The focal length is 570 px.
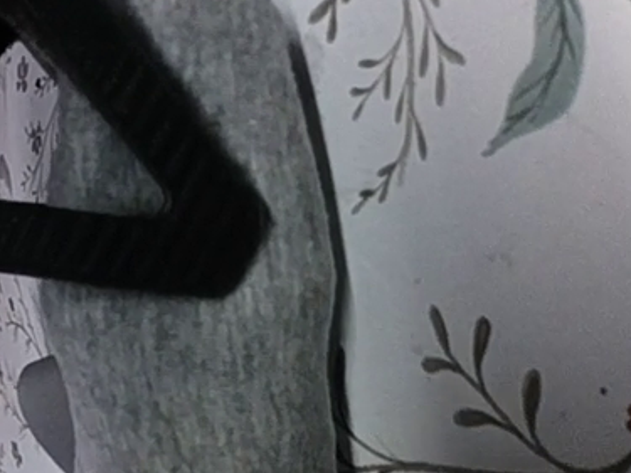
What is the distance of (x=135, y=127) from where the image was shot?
0.075m

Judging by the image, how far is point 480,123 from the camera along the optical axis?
8.4 cm

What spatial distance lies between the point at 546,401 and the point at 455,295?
22 millimetres

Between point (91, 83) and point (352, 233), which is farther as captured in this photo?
point (352, 233)

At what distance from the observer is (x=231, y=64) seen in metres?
0.087

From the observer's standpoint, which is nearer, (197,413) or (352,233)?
(197,413)

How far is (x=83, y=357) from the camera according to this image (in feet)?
0.267

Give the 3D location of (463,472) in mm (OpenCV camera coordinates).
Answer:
(25, 39, 89)

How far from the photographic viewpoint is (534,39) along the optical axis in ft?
0.251

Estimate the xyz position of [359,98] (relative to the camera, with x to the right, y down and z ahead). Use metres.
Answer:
(0.008, -0.024, 0.099)

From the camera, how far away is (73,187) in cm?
8.1

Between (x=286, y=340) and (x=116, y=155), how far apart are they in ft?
0.122

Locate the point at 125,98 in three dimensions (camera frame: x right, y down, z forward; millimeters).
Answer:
(-26, -19, 74)

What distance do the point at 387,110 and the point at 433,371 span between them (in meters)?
0.044

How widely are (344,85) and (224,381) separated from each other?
0.182 ft

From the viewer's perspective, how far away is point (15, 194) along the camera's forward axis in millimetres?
226

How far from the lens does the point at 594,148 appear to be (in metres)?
0.072

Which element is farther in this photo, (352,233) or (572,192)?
(352,233)

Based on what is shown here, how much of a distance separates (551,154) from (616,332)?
1.04 inches

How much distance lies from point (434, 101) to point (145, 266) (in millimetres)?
51

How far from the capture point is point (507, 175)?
0.267 feet
